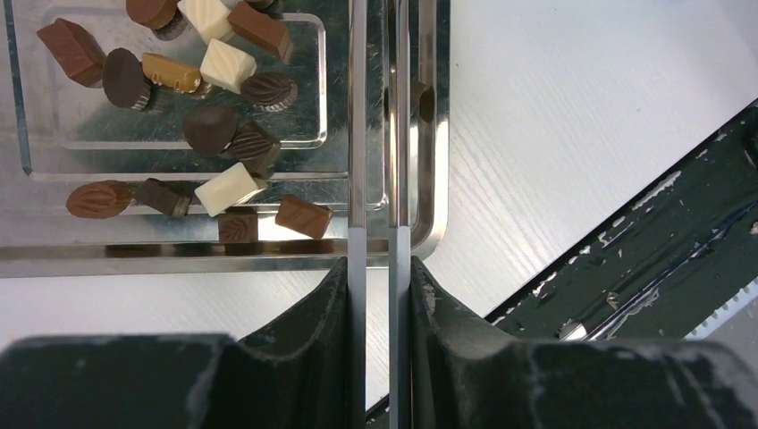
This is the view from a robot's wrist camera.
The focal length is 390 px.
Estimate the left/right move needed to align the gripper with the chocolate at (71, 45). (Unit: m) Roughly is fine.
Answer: About 0.19 m left.
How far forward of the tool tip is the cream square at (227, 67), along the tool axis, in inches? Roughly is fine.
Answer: Estimated 6 in.
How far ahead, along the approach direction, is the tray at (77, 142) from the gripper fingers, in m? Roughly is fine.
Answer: 0.12 m more.
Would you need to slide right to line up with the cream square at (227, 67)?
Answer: no
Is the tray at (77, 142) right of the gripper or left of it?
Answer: Left, that's it.
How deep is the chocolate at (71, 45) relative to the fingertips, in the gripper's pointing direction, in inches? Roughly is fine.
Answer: Roughly 6 in ahead of the tips.
